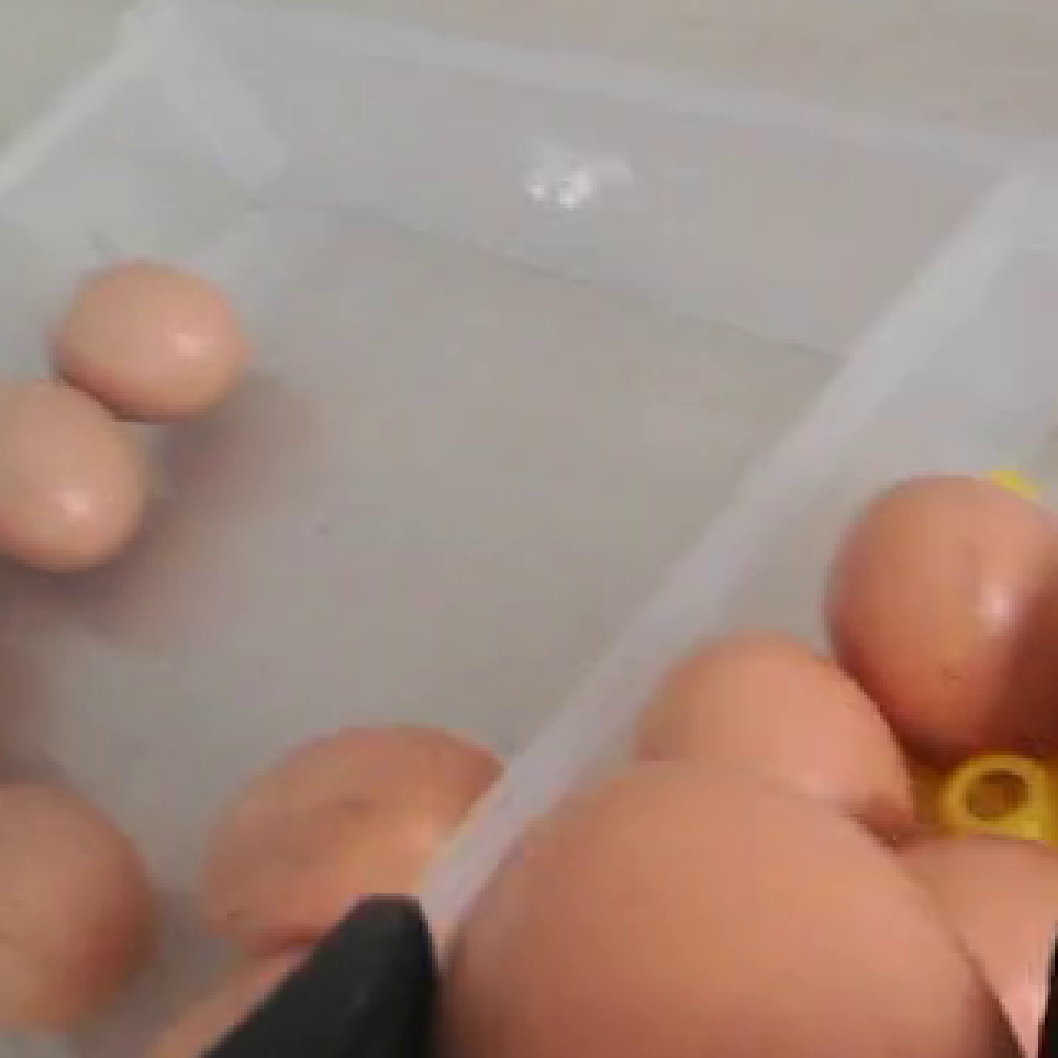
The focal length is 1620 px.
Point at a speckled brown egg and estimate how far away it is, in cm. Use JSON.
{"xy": [47, 476], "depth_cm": 39.0}
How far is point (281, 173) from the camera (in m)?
0.521
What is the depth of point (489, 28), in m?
0.556
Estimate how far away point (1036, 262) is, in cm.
28.7
